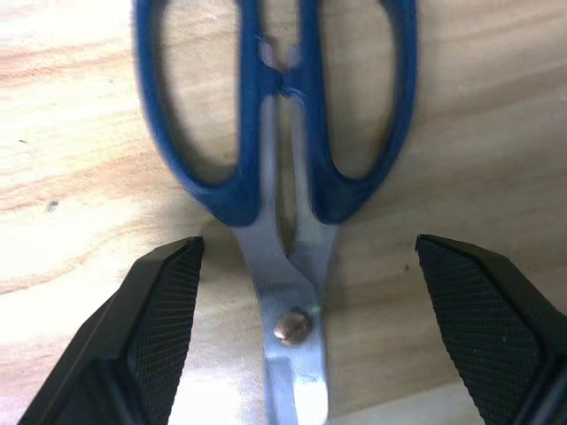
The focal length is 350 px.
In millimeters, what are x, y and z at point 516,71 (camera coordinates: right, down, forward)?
(73, -45, 107)

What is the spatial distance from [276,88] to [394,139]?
0.121 feet

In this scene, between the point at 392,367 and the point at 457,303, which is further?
the point at 392,367

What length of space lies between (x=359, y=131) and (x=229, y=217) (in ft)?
0.149

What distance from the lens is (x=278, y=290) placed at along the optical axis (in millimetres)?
103

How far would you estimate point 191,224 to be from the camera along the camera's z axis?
0.103m

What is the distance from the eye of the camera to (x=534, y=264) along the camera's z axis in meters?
0.111

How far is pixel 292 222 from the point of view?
102 millimetres

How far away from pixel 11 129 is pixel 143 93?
41mm

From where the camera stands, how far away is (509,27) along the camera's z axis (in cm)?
10.6

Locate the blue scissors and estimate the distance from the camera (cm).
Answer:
(283,168), 10.1 cm

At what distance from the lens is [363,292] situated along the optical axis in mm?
106

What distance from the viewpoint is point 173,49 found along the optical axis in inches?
3.90

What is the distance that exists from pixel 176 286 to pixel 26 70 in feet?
0.259

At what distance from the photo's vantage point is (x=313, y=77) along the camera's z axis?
0.097 meters

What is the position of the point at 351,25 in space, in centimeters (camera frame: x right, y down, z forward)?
(2.0, -5.6, 10.1)

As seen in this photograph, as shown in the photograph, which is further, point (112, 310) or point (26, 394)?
point (26, 394)
